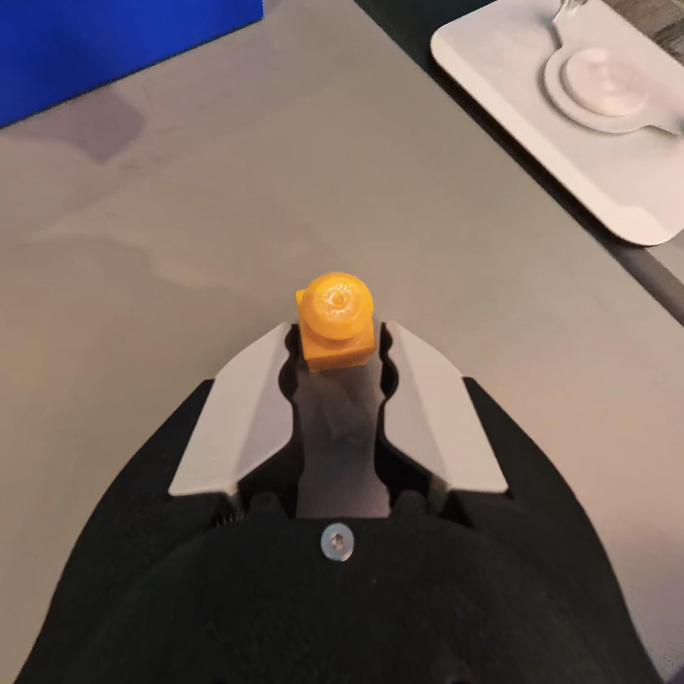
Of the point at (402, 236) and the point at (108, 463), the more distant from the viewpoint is the point at (402, 236).
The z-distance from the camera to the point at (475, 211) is 0.187 metres.
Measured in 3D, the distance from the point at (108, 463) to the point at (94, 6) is 0.252 metres.
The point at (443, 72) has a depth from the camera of 0.217 metres.
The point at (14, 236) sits 0.164 metres from the camera.
